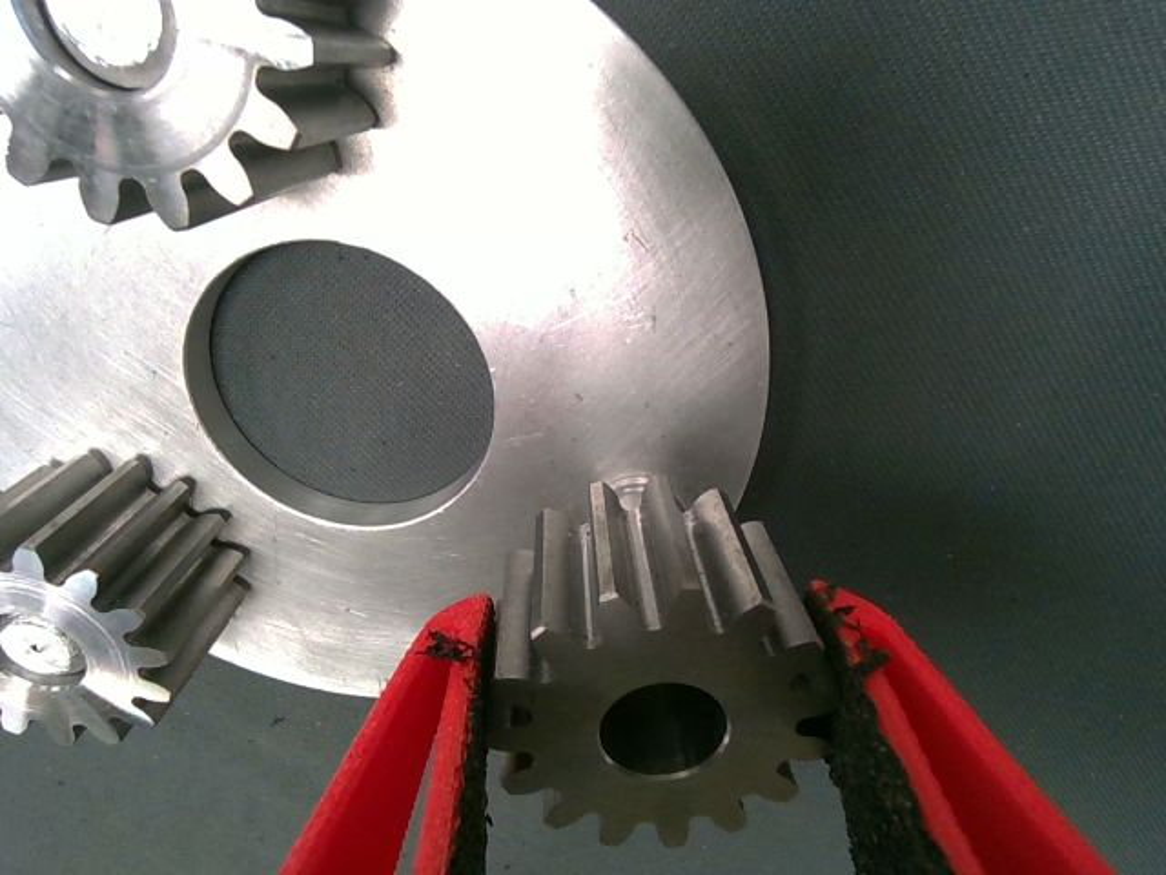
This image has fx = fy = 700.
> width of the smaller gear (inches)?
roughly 1.5 inches
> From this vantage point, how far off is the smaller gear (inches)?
roughly 3.6 inches
